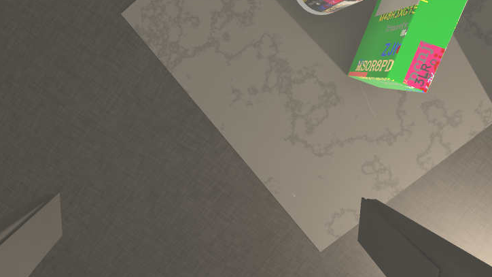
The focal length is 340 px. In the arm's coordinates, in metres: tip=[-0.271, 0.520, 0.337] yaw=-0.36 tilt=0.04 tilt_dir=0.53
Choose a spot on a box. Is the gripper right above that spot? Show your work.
Box: pixel (409, 33)
Spot straight below the gripper: (204, 114)
Gap right in the image ≈ 0.173 m
Gap up in the image ≈ 0.084 m
Image right, in the arm's axes = (cos(yaw), sin(yaw)) = (cos(-0.36), sin(-0.36)) = (0.936, -0.352)
Image up, in the arm's axes = (-sin(yaw), cos(yaw)) = (0.352, 0.936)
Move = gap right × image right + gap up × image up = 0.173 × (0.936, -0.352) + 0.084 × (0.352, 0.936) = (0.191, 0.018) m
New position = tip + move = (-0.271, 0.520) + (0.191, 0.018) = (-0.080, 0.538) m
Length of the move = √(0.191² + 0.018²) = 0.192 m
Lined up (within 0.02 m)? 0.192 ≥ 0.02, so no
